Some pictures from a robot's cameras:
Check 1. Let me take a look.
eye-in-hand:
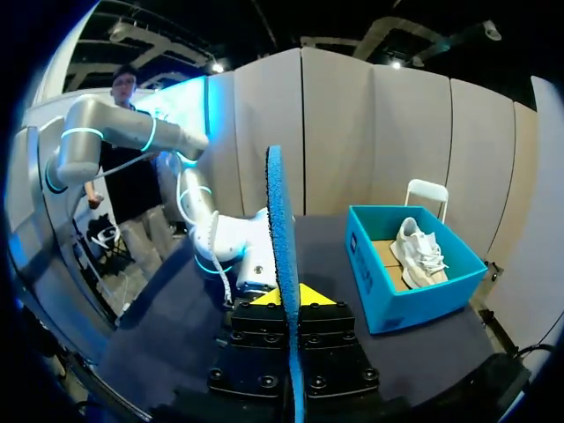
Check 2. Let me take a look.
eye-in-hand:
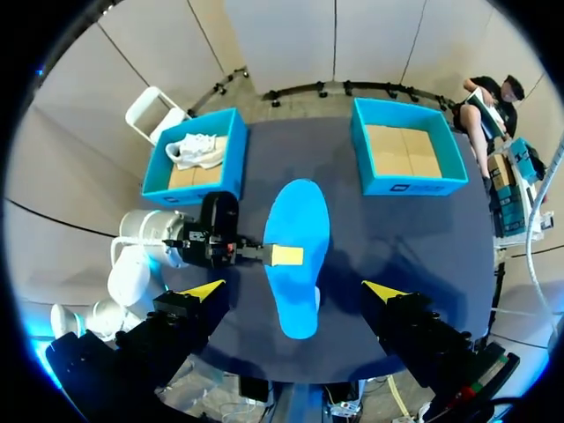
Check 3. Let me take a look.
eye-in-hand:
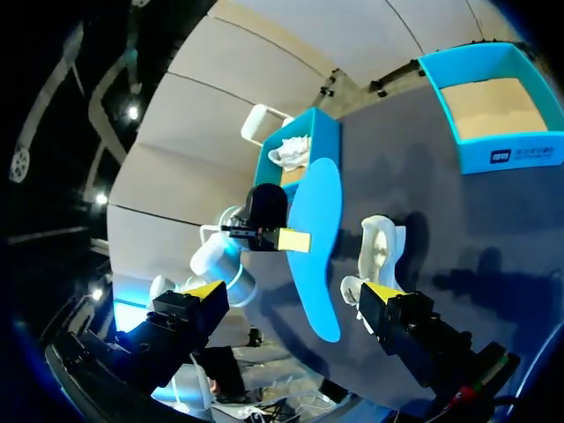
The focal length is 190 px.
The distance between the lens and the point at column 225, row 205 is 178 cm.
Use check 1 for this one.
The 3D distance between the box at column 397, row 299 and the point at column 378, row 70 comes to 190 cm.
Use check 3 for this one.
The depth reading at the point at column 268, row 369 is 95 cm.
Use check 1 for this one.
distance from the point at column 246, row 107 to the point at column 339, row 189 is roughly 121 cm
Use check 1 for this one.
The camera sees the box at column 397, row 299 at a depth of 26 cm.
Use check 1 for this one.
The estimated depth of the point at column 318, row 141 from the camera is 144 cm.
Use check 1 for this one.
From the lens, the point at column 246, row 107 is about 153 cm away.
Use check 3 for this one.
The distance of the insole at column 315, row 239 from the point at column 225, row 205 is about 174 cm.
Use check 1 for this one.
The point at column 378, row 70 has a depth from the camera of 122 cm.
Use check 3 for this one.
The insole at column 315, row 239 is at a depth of 21 cm.
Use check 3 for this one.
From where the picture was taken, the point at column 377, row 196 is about 49 cm away.
